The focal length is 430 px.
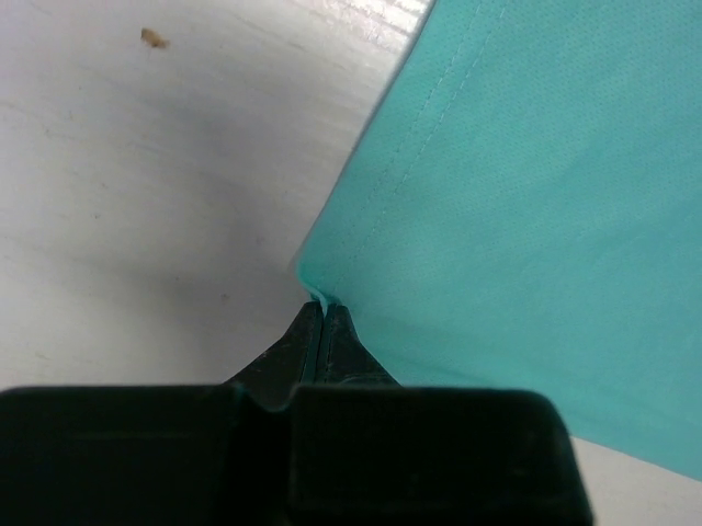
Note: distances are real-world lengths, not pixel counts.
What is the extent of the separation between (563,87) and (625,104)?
0.021 metres

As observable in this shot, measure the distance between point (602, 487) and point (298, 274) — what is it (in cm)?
20.1

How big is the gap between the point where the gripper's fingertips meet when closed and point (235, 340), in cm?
3.6

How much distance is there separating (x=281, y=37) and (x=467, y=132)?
2.34 inches

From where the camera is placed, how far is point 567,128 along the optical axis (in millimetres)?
130

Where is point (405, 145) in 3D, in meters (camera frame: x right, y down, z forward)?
(0.019, -0.037, 0.129)

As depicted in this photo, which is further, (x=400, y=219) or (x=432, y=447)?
(x=400, y=219)

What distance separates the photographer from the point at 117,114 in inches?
4.67

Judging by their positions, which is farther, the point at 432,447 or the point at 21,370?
the point at 21,370

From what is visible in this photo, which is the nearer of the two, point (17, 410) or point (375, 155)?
point (17, 410)

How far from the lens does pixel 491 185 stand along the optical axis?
0.449ft

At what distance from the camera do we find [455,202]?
138 millimetres

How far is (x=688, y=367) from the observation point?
18.2 centimetres

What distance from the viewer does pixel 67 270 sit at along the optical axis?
0.139m

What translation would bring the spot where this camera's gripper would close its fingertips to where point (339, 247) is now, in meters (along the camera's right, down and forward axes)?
(0.004, -0.023, -0.007)

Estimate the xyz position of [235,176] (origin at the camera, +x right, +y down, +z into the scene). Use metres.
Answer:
(-0.032, -0.027, 0.130)

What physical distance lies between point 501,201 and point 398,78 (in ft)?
0.169

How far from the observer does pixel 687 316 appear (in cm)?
16.8

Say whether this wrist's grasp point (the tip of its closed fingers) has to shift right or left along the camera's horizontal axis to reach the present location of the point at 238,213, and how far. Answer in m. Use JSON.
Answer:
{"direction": "left", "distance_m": 0.027}

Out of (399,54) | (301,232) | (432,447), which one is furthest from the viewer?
(301,232)

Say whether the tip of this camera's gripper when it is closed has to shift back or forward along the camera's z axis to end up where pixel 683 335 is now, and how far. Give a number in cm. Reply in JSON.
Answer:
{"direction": "forward", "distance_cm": 2.3}

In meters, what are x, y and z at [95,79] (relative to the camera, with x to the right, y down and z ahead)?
(-0.066, -0.050, 0.114)

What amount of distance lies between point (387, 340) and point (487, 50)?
3.96 inches

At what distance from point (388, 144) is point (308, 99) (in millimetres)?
27

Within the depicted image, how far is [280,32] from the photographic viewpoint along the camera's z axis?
0.113 meters

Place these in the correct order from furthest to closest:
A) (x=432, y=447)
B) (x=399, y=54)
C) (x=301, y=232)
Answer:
(x=301, y=232) → (x=399, y=54) → (x=432, y=447)

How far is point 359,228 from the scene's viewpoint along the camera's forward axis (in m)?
0.140
